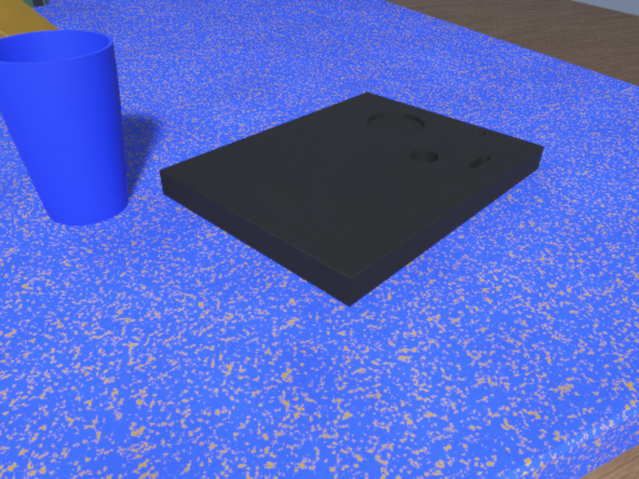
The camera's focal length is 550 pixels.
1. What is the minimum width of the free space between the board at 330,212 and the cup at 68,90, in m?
Around 0.017 meters.
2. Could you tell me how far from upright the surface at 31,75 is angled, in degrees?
Around 3 degrees.
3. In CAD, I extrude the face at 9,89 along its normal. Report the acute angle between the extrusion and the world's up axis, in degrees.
Around 86 degrees.
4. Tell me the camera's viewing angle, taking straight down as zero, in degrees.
Around 56 degrees.
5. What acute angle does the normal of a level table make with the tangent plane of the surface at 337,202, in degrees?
Around 90 degrees.
